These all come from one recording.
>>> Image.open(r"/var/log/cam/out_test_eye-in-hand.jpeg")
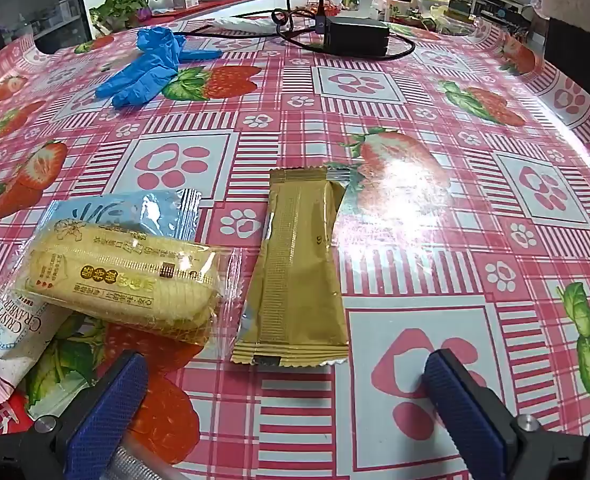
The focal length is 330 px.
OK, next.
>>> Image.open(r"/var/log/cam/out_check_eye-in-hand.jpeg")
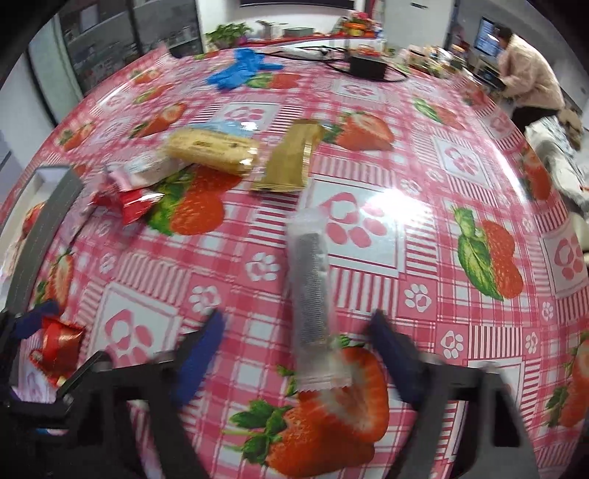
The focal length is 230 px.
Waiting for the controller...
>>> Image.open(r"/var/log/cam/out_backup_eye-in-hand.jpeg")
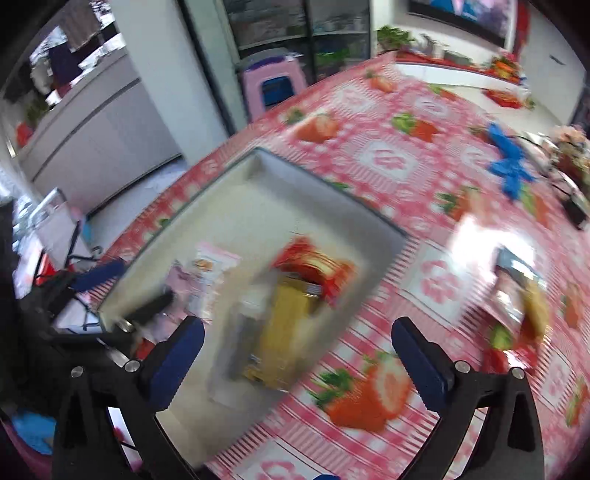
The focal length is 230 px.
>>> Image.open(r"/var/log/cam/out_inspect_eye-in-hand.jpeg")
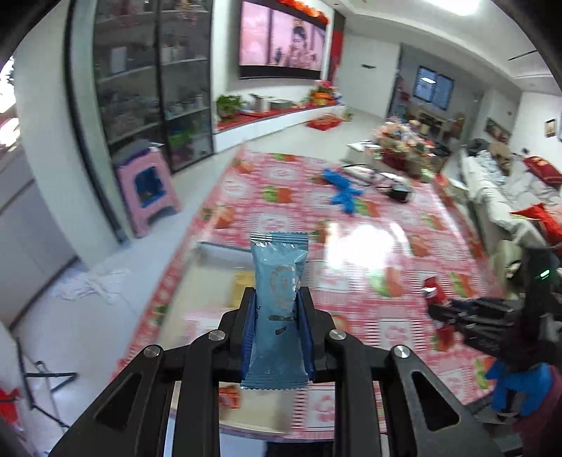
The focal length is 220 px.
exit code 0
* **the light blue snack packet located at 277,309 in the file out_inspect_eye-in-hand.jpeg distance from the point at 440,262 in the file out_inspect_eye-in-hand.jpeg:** 54 centimetres
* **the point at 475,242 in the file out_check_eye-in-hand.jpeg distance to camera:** 14 centimetres
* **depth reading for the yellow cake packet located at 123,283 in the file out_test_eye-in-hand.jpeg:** 10 centimetres
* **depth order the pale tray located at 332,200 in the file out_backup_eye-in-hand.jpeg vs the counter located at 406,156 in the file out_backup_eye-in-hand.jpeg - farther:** the counter
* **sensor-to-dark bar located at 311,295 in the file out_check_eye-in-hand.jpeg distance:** 11 centimetres
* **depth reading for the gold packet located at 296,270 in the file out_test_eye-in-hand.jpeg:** 12 centimetres
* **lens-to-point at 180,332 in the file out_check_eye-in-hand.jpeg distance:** 11 centimetres
